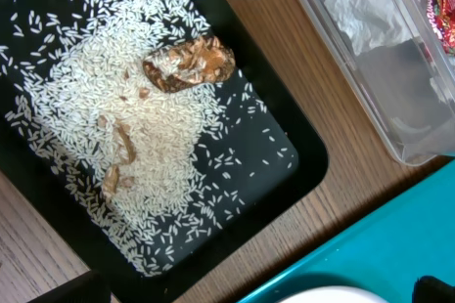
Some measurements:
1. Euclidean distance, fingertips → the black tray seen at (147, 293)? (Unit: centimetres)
18 cm.
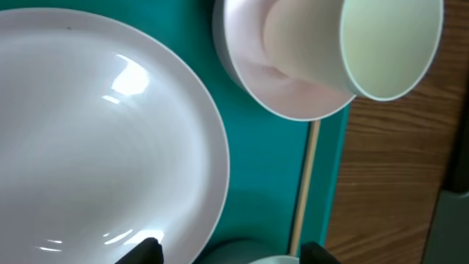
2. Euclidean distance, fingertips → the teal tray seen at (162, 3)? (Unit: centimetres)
16 cm.
